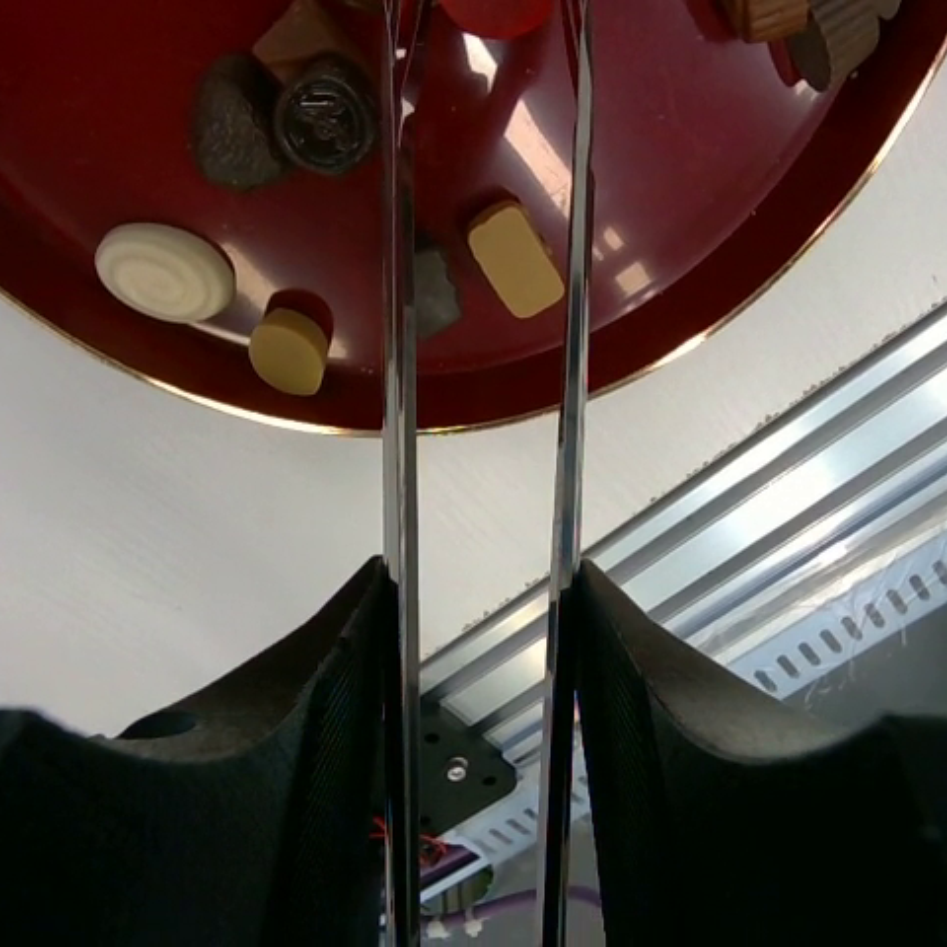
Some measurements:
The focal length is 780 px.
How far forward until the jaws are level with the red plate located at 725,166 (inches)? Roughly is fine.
5 inches
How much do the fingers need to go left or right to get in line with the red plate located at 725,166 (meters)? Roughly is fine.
right by 0.07 meters
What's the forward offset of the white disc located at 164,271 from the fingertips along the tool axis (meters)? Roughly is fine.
0.11 meters
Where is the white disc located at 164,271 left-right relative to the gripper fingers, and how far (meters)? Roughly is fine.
left by 0.09 meters
